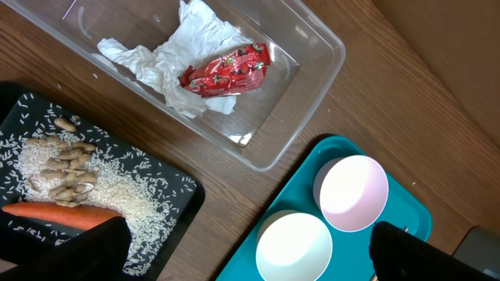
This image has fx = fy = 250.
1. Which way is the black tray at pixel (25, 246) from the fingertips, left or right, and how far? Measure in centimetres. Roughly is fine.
For the black tray at pixel (25, 246): 29 centimetres to the left.
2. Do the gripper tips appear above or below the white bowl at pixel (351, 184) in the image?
The gripper tips appear below the white bowl at pixel (351, 184) in the image.
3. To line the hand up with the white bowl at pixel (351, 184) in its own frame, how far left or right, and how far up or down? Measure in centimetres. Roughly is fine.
Aligning the claw with the white bowl at pixel (351, 184) in the gripper's frame takes 17 centimetres to the right and 18 centimetres down.
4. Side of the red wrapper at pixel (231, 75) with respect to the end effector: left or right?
Left!
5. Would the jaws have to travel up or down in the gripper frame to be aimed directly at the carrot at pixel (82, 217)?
In the gripper's own frame, the vertical direction toward the carrot at pixel (82, 217) is down.
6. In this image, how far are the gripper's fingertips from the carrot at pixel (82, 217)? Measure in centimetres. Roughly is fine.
I'd put it at 32 centimetres.
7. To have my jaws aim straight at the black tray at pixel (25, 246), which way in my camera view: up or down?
Camera frame says down.
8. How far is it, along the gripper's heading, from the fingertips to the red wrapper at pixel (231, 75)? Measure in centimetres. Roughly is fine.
About 24 centimetres, forward only.
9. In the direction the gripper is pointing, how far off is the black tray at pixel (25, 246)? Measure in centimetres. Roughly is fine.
The black tray at pixel (25, 246) is 16 centimetres ahead.
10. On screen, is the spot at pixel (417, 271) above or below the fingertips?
The spot at pixel (417, 271) appears below the fingertips in the image.
